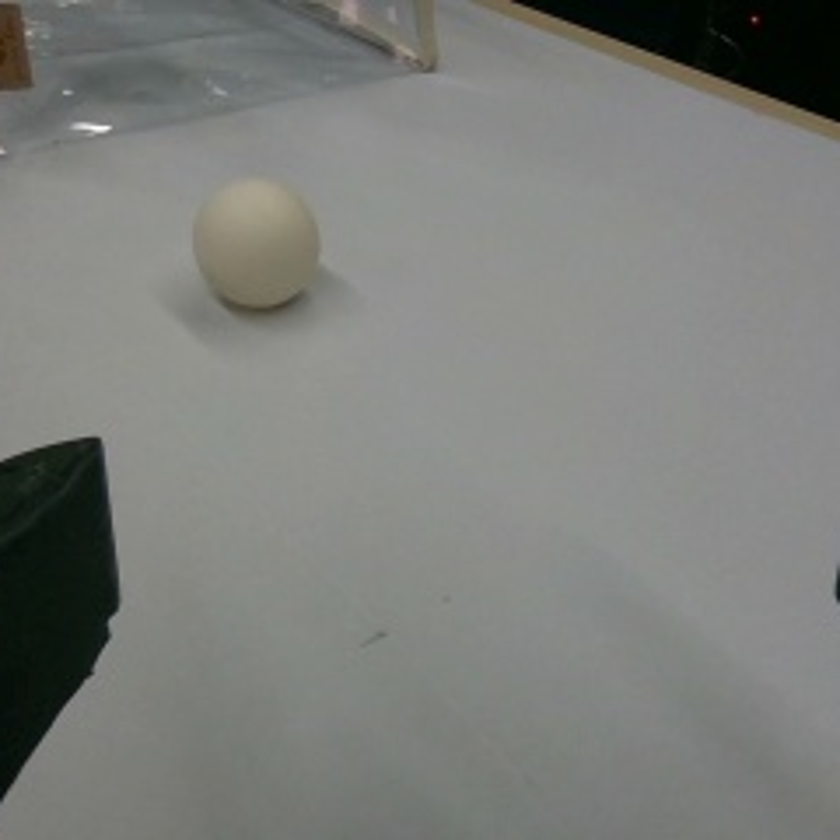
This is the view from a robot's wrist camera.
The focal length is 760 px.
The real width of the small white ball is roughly 1.5 inches.
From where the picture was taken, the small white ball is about 9.0 inches away.
